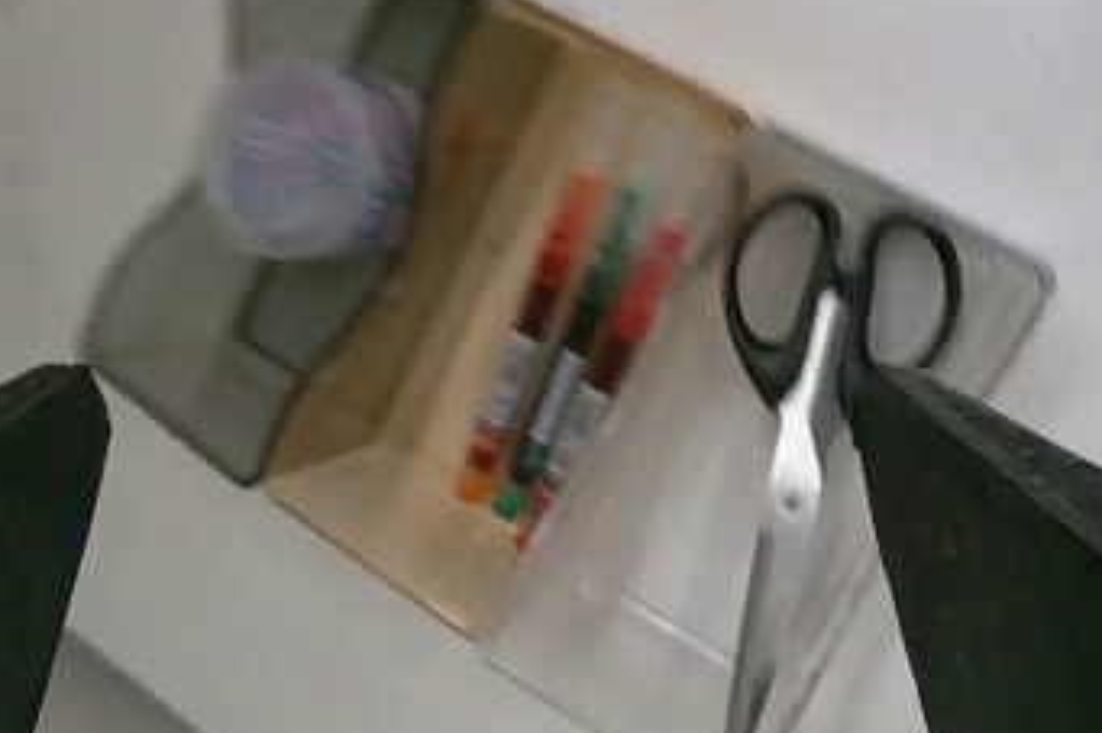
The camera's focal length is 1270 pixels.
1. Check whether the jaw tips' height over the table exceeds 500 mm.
No
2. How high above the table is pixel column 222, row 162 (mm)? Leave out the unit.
54
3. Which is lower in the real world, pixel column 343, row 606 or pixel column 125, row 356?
pixel column 343, row 606
